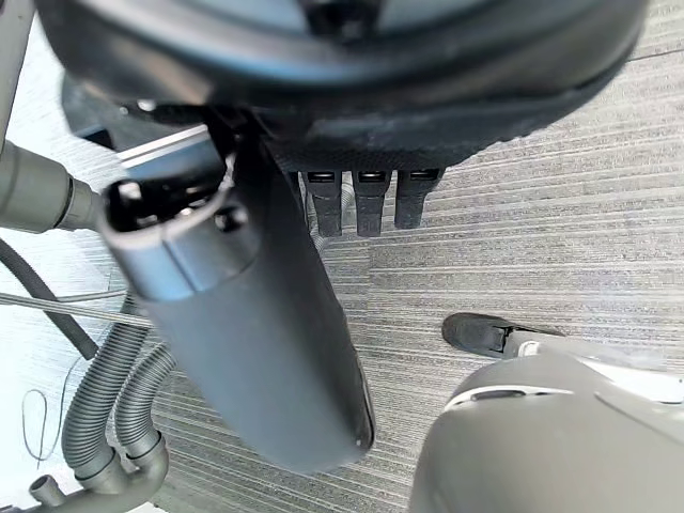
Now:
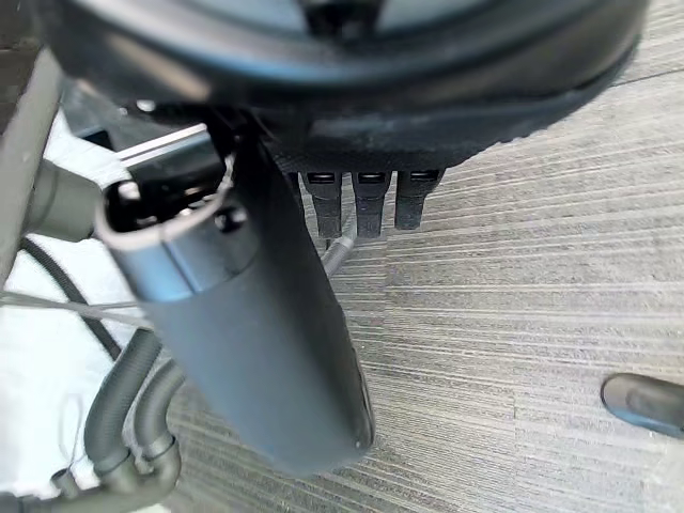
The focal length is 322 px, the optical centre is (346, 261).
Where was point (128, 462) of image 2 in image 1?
[114, 463]
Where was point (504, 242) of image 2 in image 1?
[486, 223]
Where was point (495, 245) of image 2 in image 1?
[476, 227]
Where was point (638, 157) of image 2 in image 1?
[615, 141]
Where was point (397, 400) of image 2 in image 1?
[381, 379]
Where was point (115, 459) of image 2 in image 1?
[101, 461]
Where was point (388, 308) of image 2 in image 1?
[371, 290]
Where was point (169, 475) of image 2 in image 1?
[157, 472]
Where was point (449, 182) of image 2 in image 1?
hidden
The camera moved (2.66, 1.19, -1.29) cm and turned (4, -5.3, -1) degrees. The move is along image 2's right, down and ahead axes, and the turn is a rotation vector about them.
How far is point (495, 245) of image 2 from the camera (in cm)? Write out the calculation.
Match in image 1: (476, 227)
Lens distortion: small
With the camera's turn undone = (476, 227) rotated by (-4, 5.3, 1) degrees = (512, 251)
Shift in x = 512 - 495 = 17 px
Pixels from centre = 512 - 346 = 166 px
Depth = (focal length * move right - pixels from centre * move ahead) / shift = (322 * 2.66 - 166 * (-1.29)) / 17 = (856.52 - (-214.14)) / 17 = 1070.66 / 17 = 63.0 cm
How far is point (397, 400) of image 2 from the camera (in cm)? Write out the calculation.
Match in image 1: (381, 379)
Lens distortion: small
With the camera's turn undone = (381, 379) rotated by (-4, 5.3, 1) degrees = (411, 408)
Shift in x = 411 - 397 = 14 px
Pixels from centre = 411 - 346 = 65 px
Depth = (focal length * move right - pixels from centre * move ahead) / shift = (322 * 2.66 - 65 * (-1.29)) / 14 = (856.52 - (-83.85)) / 14 = 940.37 / 14 = 67.2 cm
